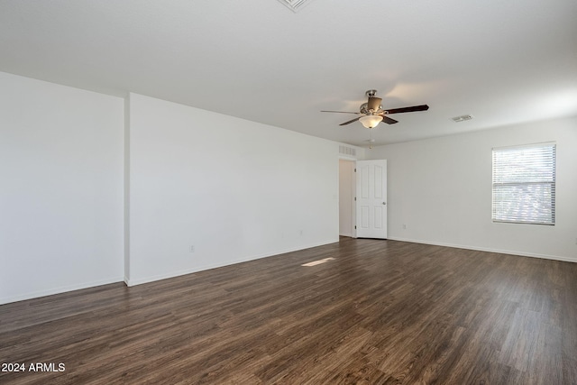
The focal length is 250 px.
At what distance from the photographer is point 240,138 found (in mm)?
4691

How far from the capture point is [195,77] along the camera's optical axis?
3.01 m

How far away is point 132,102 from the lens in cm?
348

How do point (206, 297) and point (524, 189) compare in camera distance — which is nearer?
point (206, 297)

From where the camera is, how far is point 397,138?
6.18 metres

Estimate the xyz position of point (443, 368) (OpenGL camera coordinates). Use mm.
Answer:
(1162, -1322, -1845)

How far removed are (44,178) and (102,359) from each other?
8.29 ft

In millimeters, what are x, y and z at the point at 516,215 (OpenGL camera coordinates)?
(4820, -477, -5195)

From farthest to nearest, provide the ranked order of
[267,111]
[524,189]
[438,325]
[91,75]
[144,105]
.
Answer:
[524,189] > [267,111] > [144,105] > [91,75] > [438,325]

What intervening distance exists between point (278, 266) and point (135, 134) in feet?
10.1

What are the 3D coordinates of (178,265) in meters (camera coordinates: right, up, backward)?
(-1.76, -1.16, -3.91)

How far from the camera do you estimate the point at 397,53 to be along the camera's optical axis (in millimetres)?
2428

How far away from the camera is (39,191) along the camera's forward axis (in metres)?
3.11

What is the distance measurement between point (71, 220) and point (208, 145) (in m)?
2.17

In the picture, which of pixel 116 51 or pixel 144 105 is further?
pixel 144 105

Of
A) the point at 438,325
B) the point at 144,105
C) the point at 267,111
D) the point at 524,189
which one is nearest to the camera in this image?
the point at 438,325

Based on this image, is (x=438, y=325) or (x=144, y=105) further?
(x=144, y=105)

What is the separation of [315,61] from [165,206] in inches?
117

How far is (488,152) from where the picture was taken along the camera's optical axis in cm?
546

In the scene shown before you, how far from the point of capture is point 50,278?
10.4 ft

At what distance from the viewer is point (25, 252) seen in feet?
9.93

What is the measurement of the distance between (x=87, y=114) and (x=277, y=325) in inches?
148

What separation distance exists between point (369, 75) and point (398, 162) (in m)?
4.59
